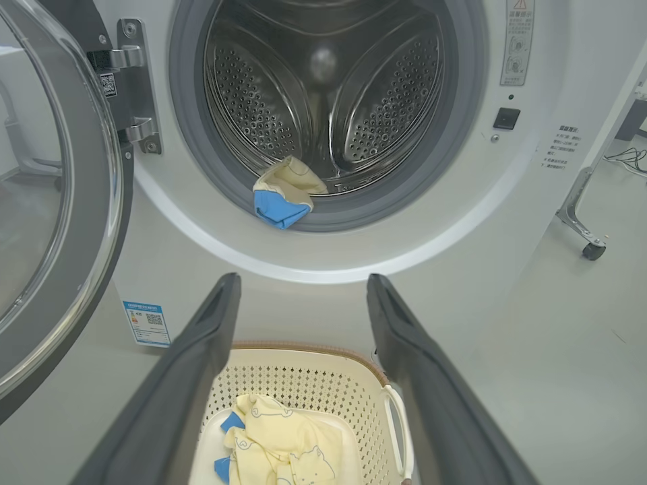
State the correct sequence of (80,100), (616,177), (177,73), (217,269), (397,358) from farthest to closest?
1. (616,177)
2. (217,269)
3. (177,73)
4. (80,100)
5. (397,358)

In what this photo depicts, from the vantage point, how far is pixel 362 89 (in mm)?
652

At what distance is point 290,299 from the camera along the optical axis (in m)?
0.495

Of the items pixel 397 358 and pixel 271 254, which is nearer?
pixel 397 358

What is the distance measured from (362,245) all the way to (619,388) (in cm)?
62.7

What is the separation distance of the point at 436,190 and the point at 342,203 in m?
0.117

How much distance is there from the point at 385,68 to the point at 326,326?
1.605 ft

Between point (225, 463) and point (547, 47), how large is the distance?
615 millimetres

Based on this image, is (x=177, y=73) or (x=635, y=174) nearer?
(x=177, y=73)

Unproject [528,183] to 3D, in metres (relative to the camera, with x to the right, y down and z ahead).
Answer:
(0.228, -0.066, 0.380)

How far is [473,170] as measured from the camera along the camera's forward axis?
1.279ft

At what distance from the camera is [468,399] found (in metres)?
0.066

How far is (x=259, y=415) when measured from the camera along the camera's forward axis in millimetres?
477

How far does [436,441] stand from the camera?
63mm

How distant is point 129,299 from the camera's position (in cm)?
50.8

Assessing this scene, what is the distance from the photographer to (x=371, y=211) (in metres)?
0.426

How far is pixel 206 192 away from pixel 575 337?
841 mm

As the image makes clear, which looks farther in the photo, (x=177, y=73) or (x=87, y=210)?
(x=177, y=73)

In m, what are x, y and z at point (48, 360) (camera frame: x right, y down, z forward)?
(-0.184, 0.080, 0.207)

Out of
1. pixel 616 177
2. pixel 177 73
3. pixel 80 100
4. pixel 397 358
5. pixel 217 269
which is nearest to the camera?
pixel 397 358

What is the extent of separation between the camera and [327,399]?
1.699 ft

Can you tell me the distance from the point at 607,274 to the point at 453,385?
3.962 feet

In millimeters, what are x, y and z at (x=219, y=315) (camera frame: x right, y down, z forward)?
(-29, 20, 90)
